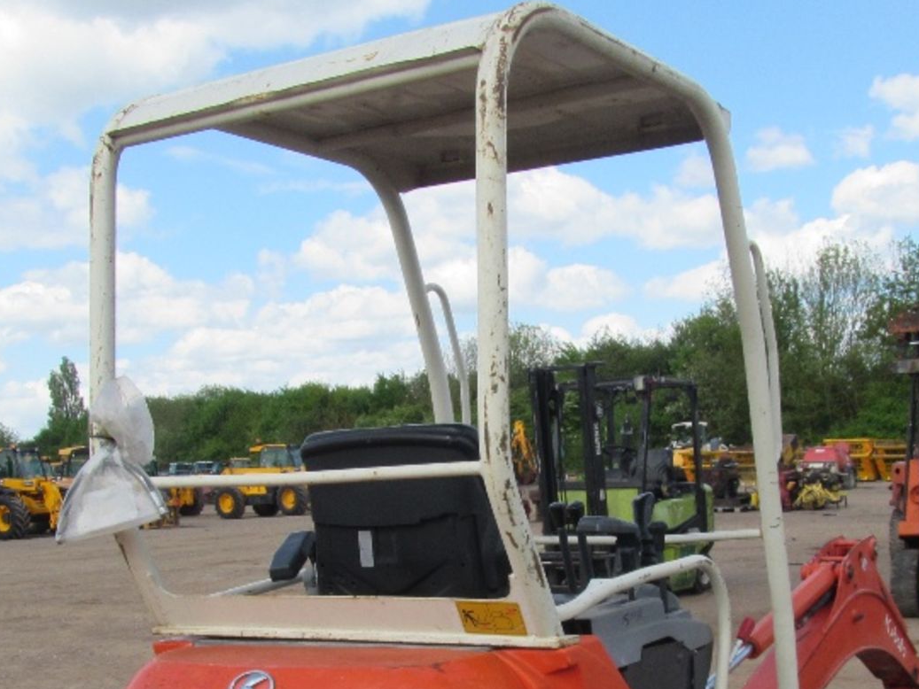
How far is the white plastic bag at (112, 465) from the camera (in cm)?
282.2
